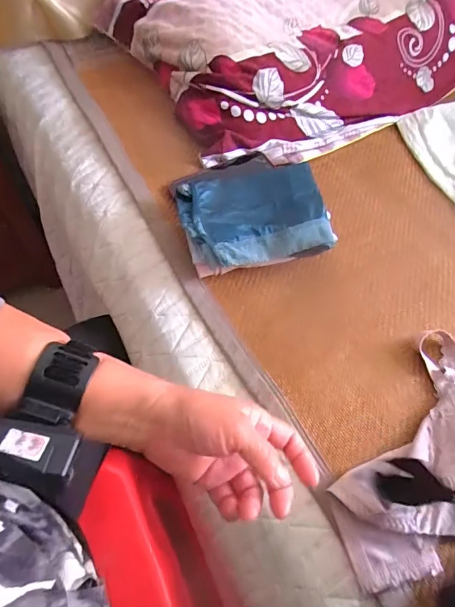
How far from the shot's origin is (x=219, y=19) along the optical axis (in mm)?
646

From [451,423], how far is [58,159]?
630 millimetres

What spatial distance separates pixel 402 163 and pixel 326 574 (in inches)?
21.71

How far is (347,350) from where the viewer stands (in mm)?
464

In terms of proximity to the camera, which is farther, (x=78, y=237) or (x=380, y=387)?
(x=78, y=237)

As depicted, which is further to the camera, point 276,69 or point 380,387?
point 276,69

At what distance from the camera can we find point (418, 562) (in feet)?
1.186

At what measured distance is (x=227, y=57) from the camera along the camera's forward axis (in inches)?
24.45

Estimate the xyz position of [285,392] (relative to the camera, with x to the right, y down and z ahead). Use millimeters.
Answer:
(61, 93, 448)

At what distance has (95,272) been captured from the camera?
0.577m

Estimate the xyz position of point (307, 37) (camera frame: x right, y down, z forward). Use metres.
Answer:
(0.134, -0.446, 0.676)

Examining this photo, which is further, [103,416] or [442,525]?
[442,525]

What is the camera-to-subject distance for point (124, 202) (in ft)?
1.921

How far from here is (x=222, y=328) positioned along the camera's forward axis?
19.28 inches

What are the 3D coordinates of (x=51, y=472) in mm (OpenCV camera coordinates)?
(-101, 97, 252)

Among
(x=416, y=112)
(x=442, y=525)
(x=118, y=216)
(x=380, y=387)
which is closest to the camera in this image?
(x=442, y=525)

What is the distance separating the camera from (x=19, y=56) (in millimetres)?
737

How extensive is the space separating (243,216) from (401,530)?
1.208ft

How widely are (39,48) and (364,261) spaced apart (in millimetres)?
671

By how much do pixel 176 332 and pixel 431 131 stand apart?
51.6cm

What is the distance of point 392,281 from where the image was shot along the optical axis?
0.513 meters

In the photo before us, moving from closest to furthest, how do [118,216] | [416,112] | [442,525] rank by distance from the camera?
[442,525], [118,216], [416,112]

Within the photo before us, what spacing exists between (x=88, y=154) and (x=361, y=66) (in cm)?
46.3
